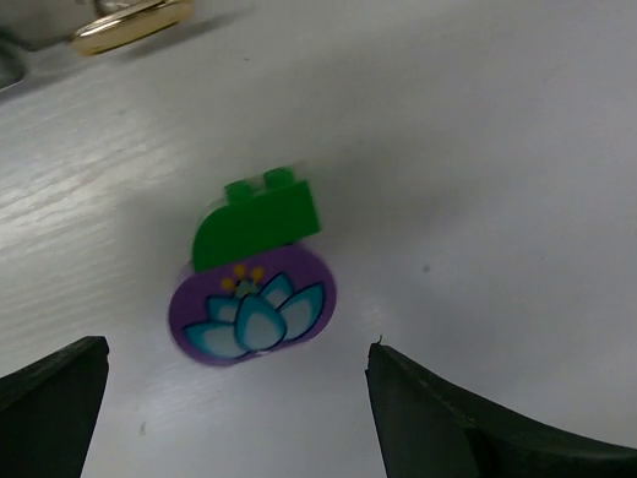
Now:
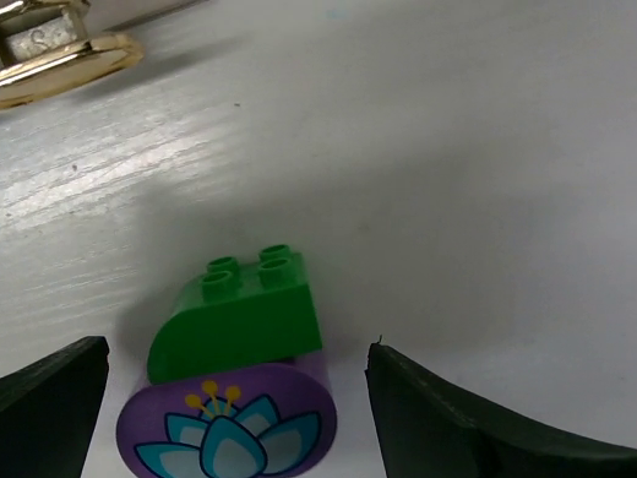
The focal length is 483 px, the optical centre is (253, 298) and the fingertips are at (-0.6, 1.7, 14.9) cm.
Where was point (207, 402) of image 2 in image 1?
[238, 283]
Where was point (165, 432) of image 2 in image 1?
[207, 312]
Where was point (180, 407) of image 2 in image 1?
[218, 290]
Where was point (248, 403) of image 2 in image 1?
[269, 281]
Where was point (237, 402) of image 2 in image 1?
[260, 281]
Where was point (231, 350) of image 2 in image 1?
[254, 238]
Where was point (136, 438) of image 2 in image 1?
[184, 320]
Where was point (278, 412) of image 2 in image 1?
[292, 285]
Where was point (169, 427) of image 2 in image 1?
[210, 308]
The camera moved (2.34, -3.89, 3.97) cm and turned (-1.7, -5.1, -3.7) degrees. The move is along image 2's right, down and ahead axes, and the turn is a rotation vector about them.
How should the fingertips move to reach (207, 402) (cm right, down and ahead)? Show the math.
Match in image 1: (238, 283)
Lens distortion: small
Corrected for the turn = (238, 283) rotated by (1.7, 5.1, 3.7) degrees = (282, 269)
Shift in y = 269 - 402 = -133 px
Pixels from centre = 269 - 298 = -29 px
Depth = (focal length * move down - pixels from centre * move ahead) / shift = (483 * (-3.89) - (-29) * 3.97) / (-133) = (-1878.87 - (-115.13)) / (-133) = -1763.74 / (-133) = 13.3 cm
Right of the camera = (x - centre x) * depth / focal length = (207 - 253) * 13.3 / 483 = -1.3 cm
Down from the camera = (y - centre y) * depth / focal length = (402 - 298) * 13.3 / 483 = 2.9 cm
Offset = (right, down, depth) - fingertips = (-1.3, 2.9, 13.3) - (-0.6, 1.7, 14.9) = (-0.7, 1.2, -1.6) cm
Would closing now pinch that exact spot? yes
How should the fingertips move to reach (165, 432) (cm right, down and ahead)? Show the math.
Match in image 1: (207, 312)
Lens distortion: small
Corrected for the turn = (207, 312) rotated by (1.7, 5.1, 3.7) degrees = (250, 296)
Shift in y = 296 - 432 = -136 px
Pixels from centre = 296 - 298 = -2 px
Depth = (focal length * move down - pixels from centre * move ahead) / shift = (483 * (-3.89) - (-2) * 3.97) / (-136) = (-1878.87 - (-7.94)) / (-136) = -1870.93 / (-136) = 13.8 cm
Right of the camera = (x - centre x) * depth / focal length = (165 - 253) * 13.8 / 483 = -2.5 cm
Down from the camera = (y - centre y) * depth / focal length = (432 - 298) * 13.8 / 483 = 3.8 cm
Offset = (right, down, depth) - fingertips = (-2.5, 3.8, 13.8) - (-0.6, 1.7, 14.9) = (-1.9, 2.1, -1.1) cm
Would closing now pinch that exact spot? yes
